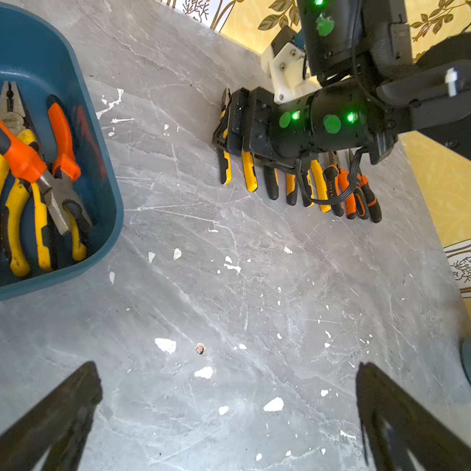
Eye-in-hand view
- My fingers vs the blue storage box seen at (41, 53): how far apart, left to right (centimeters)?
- Measured left/right from the fingertips, the blue storage box seen at (41, 53) sits 18.6 centimeters left.
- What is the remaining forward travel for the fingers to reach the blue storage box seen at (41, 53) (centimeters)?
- To be level with the blue storage box seen at (41, 53), the gripper must still advance 25.1 centimeters.
